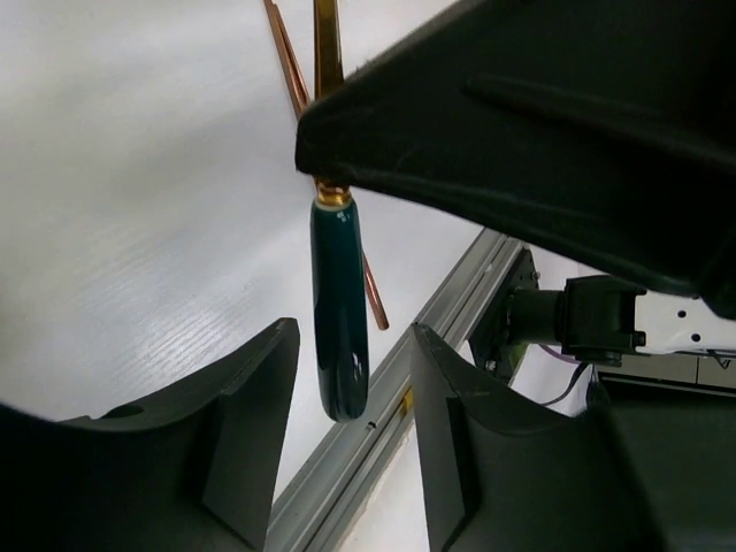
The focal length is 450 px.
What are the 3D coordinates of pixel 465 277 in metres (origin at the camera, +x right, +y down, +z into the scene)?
(0.099, -0.002, 0.463)

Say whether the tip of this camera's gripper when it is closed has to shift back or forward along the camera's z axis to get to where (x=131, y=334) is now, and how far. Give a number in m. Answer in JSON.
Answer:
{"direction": "forward", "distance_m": 0.055}

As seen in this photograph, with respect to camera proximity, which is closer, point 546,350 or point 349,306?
point 349,306

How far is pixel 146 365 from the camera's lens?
0.687ft

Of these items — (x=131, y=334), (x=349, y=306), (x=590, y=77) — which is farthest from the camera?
(x=131, y=334)

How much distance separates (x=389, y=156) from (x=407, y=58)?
0.68 inches

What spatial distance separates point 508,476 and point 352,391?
0.282 ft

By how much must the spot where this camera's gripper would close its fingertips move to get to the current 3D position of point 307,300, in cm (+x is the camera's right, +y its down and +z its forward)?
(-3.3, -0.3, 14.1)

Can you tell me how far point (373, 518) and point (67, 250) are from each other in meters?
0.273

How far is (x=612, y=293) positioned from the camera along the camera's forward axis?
0.431 metres

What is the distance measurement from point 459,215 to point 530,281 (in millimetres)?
526

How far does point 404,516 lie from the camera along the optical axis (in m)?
0.367

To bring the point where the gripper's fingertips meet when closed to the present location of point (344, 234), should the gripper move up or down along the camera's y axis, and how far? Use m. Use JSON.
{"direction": "up", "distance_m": 0.028}

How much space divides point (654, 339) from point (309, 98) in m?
0.356

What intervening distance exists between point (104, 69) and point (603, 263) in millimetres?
213

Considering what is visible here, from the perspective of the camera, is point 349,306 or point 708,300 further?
point 349,306

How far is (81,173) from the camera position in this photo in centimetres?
18.8

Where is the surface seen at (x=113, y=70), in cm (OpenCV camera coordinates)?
(-11.2, -9.2, 19.7)

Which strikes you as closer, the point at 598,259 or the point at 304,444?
the point at 598,259

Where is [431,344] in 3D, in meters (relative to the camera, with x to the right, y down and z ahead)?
(0.017, 0.017, 0.118)

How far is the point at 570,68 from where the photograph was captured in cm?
7.4

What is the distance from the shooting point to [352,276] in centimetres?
11.5

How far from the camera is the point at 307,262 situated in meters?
0.290

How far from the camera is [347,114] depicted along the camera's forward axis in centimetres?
8.3

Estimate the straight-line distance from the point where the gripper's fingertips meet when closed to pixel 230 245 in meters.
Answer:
0.123

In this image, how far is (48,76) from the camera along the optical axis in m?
0.178

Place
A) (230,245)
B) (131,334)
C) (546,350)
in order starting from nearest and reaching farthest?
(131,334) < (230,245) < (546,350)
